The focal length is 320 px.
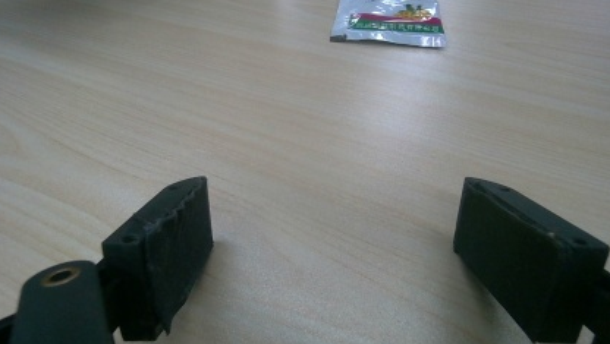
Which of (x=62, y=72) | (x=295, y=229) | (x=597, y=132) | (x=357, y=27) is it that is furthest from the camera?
(x=357, y=27)

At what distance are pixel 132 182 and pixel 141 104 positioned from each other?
52 millimetres

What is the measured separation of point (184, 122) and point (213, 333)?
0.095m

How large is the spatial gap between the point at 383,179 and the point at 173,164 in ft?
0.275

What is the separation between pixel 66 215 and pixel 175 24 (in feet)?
0.519

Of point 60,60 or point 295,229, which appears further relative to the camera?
point 60,60

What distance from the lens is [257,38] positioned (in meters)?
0.202

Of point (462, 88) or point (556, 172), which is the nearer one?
point (556, 172)

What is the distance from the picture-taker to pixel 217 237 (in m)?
0.106

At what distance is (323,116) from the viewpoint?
15.0 centimetres

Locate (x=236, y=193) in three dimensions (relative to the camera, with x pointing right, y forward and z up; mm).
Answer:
(-25, 119, -8)

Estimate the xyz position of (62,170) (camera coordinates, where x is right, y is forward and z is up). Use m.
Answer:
(-0.097, 0.126, 0.001)

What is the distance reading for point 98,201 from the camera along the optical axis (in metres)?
0.116

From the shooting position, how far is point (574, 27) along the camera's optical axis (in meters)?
0.218

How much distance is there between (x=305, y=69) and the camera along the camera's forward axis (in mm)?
177

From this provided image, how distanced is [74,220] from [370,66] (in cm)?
15.7

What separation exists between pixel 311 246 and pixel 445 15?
0.210 metres

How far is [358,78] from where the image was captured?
17.2cm

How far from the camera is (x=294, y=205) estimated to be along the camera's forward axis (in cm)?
11.6

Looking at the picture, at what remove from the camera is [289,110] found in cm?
15.3

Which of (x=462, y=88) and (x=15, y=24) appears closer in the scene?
(x=462, y=88)

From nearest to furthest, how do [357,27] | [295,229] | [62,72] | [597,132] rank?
[295,229], [597,132], [62,72], [357,27]

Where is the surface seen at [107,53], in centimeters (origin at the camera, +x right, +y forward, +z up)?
(-11.8, 18.9, 7.1)
